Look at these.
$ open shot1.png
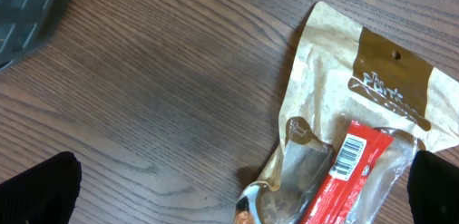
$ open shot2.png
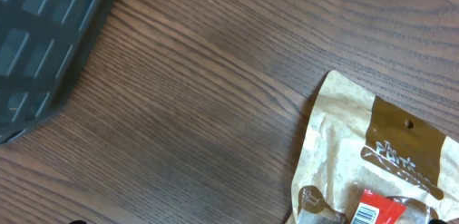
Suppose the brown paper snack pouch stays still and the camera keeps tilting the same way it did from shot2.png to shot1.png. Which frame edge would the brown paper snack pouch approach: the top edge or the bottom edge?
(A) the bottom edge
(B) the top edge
B
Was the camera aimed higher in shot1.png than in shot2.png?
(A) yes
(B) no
B
